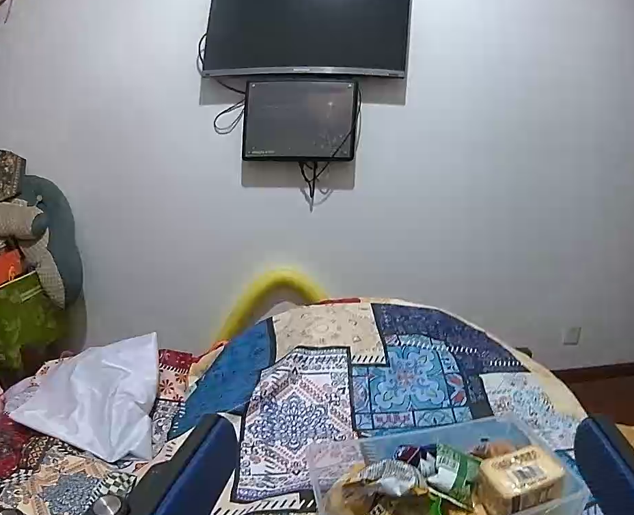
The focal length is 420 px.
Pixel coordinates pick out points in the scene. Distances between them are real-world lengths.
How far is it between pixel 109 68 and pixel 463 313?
178.7 centimetres

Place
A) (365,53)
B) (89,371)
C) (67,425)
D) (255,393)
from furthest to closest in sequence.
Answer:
1. (365,53)
2. (89,371)
3. (67,425)
4. (255,393)

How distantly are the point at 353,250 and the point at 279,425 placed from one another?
3.409 feet

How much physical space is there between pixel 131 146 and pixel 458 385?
1.454 metres

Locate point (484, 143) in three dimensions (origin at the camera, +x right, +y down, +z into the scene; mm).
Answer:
(619, -447, 1470)

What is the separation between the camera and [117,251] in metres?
1.591

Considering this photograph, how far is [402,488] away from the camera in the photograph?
29.7 centimetres

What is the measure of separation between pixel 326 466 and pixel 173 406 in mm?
571

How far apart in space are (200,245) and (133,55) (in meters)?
0.829

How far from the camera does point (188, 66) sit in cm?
144.2

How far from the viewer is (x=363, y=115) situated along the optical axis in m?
1.468

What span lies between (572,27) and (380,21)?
33.02 inches

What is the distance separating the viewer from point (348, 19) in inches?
51.93

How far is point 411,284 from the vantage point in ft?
5.262

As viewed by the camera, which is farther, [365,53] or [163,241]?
[163,241]

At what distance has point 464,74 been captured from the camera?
1.415 meters

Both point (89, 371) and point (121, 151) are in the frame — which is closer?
point (89, 371)

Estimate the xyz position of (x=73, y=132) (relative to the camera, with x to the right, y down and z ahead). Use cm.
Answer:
(-104.3, -53.0, 149.4)

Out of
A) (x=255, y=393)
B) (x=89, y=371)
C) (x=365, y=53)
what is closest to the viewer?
(x=255, y=393)

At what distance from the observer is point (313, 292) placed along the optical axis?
159.5 cm

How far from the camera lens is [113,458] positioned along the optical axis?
0.738m

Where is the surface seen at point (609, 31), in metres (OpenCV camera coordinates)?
(1.200, -1.062, 1.324)
